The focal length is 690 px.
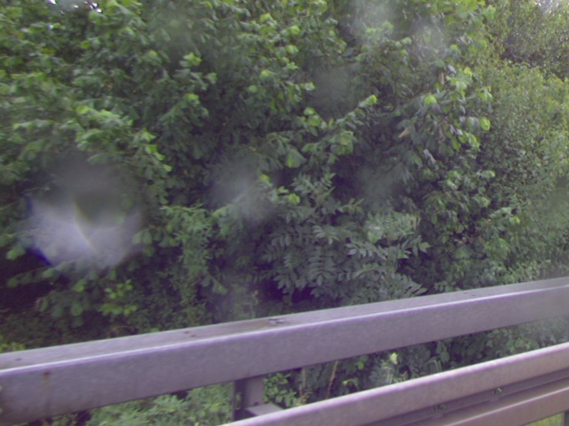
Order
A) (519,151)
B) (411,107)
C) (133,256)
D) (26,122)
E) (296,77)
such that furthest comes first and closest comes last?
(519,151) → (296,77) → (411,107) → (133,256) → (26,122)

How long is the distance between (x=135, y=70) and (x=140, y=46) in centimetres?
18

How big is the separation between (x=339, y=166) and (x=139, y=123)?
1536 millimetres

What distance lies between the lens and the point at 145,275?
16.3 ft

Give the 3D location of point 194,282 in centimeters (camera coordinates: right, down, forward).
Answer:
(-66, 51, 549)

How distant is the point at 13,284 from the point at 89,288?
17.9 inches

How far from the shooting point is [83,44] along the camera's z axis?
13.8 feet

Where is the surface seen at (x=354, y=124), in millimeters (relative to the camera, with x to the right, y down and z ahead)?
(551, -667, 5355)

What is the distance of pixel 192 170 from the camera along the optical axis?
197 inches

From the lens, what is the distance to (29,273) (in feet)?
15.4

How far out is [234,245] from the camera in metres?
4.69

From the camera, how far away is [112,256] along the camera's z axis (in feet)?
15.0

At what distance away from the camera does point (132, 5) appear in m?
4.32

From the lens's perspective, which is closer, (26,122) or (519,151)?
(26,122)

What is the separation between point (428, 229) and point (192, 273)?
1812 mm

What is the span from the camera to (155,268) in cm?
496

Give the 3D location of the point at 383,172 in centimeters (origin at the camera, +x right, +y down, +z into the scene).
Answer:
(74, -29, 511)

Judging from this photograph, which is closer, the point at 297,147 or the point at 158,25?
the point at 158,25

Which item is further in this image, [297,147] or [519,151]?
[519,151]

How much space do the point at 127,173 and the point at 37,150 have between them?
0.59 meters

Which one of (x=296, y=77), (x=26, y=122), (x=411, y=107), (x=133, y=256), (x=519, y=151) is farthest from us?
(x=519, y=151)

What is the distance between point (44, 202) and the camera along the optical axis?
524 centimetres

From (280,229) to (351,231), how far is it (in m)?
0.48
